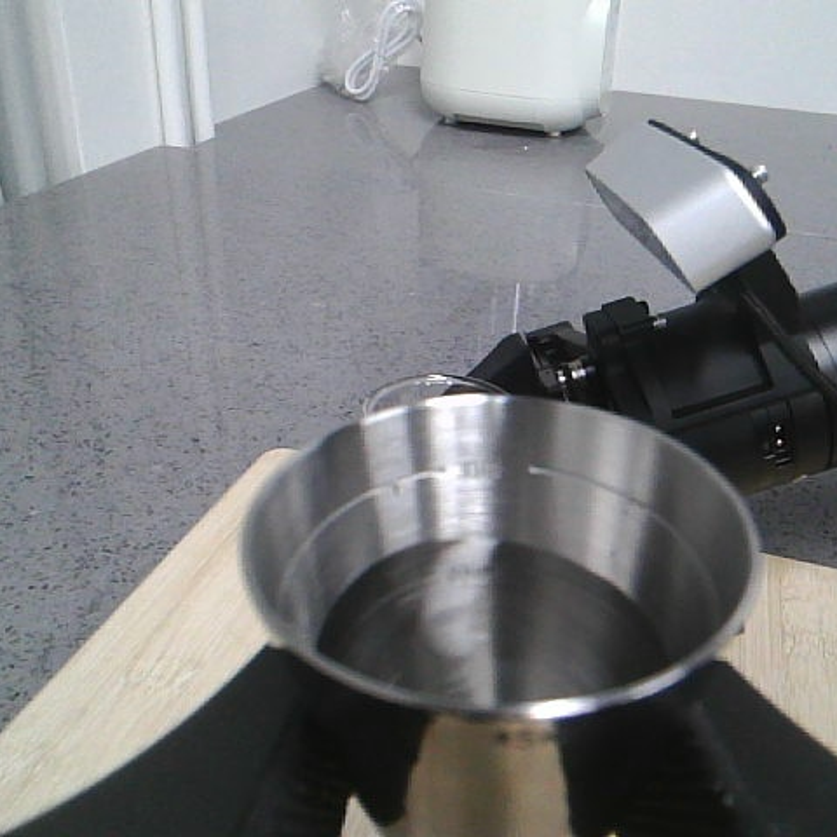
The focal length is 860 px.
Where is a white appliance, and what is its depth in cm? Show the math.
Position in the image: (506, 61)
Edges: (422, 67), (611, 67)
Size in pixels = 611 - 422 = 189 px
Physical size ≈ 20.5 cm
Distance = focal length · physical size / size in pixels = 860 · 20.5 / 189 = 93.3 cm
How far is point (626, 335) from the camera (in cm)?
26.2
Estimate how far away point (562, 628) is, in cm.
10.2
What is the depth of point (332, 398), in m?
0.419
